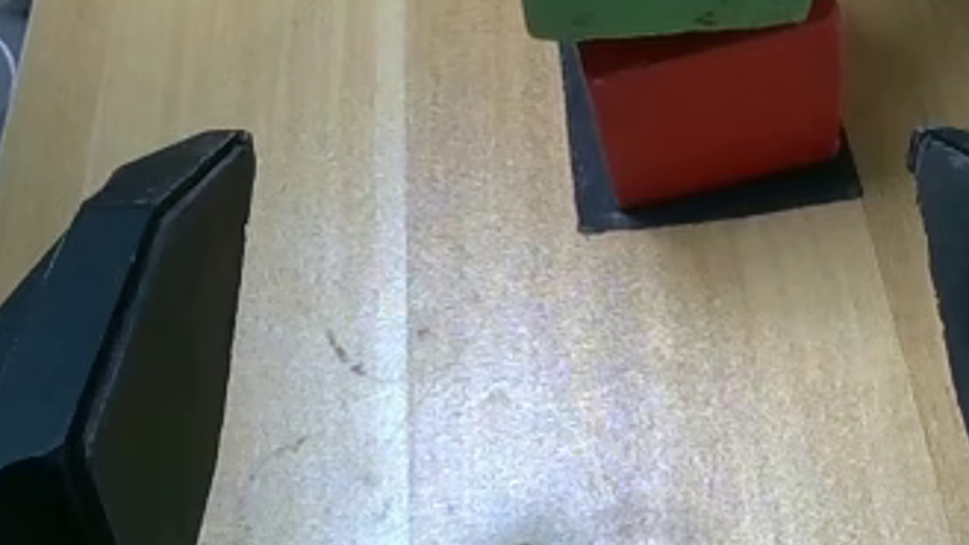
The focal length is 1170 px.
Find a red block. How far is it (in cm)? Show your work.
Location: (696, 110)
Opposite edges: (599, 125), (841, 60)
Span in the image = √((841 − 599)² + (125 − 60)²) = 251 px
Physical span ≈ 4.0 cm
Distance = focal length × physical span / span in the image = 1170 × 4.0 / 251 = 18.6 cm
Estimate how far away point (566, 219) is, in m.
0.214
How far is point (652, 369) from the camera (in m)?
0.194
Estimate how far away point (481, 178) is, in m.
0.223
